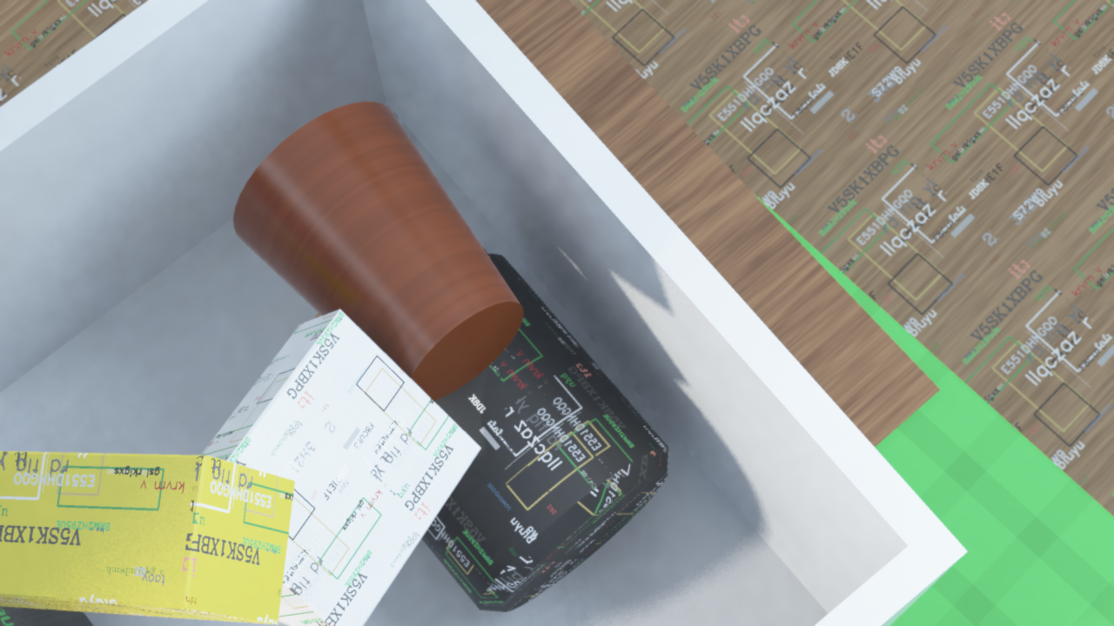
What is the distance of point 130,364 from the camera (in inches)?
31.16

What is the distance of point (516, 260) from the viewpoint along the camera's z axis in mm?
802

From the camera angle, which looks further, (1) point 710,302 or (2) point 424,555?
(2) point 424,555

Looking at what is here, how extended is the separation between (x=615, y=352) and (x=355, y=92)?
0.477 ft

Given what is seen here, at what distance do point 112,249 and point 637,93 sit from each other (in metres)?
0.221

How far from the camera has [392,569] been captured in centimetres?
63.0

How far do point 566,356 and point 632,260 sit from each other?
7.3cm

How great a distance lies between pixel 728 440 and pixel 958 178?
1067 mm

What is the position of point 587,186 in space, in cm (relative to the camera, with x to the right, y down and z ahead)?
(0.9, -4.0, 63.7)

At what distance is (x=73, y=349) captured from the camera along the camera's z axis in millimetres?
793

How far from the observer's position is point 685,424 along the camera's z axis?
0.751 meters

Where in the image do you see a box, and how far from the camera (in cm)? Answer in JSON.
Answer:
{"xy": [345, 466], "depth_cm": 62.7}

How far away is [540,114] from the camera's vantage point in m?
0.641

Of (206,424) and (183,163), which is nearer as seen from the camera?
(183,163)

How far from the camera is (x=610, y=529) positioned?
743 millimetres

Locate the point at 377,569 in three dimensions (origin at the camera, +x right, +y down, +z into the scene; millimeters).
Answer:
(-56, 79, 626)

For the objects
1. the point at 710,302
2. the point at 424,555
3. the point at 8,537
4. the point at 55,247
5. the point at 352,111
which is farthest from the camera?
the point at 424,555

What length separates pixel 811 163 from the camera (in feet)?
5.673
